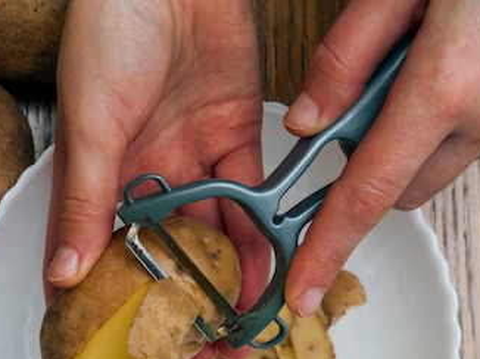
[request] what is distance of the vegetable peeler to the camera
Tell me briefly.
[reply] Somewhere near 452 mm.
